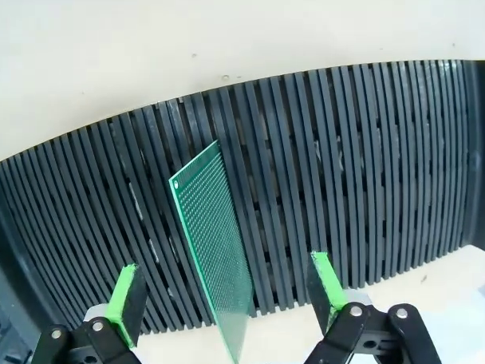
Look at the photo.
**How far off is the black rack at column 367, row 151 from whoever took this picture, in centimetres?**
~19.1 centimetres

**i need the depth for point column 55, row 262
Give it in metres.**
~0.198 metres

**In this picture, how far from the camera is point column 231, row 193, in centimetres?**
~19.5 centimetres

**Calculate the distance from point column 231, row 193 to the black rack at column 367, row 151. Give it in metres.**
~0.100 metres

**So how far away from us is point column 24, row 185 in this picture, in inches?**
~7.1 inches

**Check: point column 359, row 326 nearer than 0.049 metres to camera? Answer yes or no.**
no

